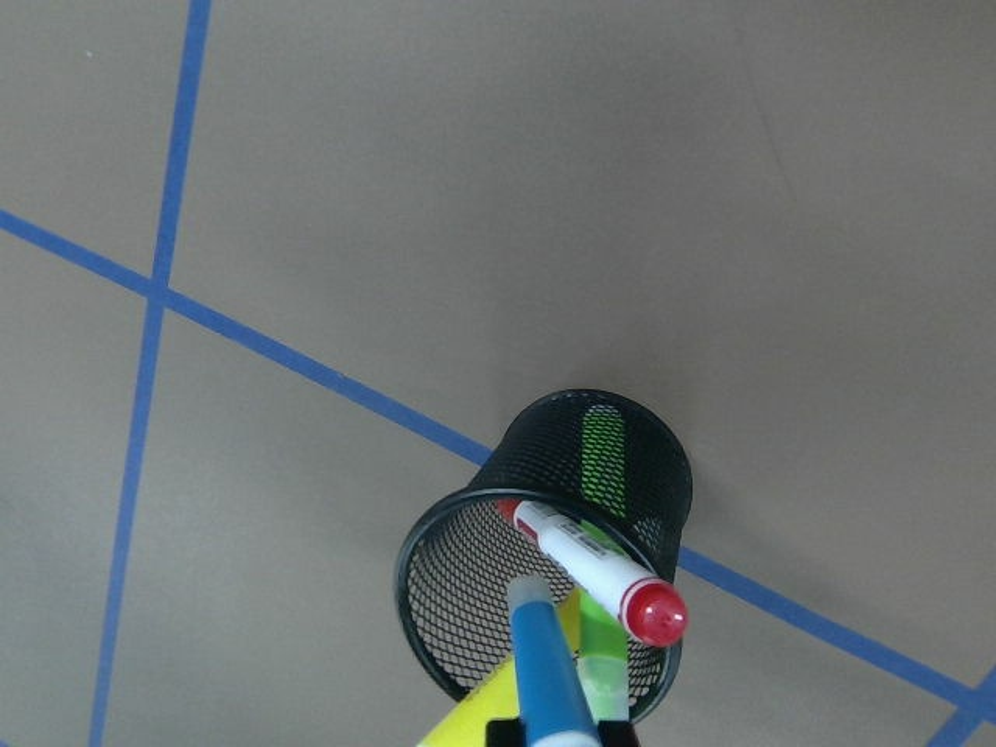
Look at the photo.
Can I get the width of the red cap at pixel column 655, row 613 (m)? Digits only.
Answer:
0.016
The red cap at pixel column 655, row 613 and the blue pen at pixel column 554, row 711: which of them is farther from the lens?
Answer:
red cap
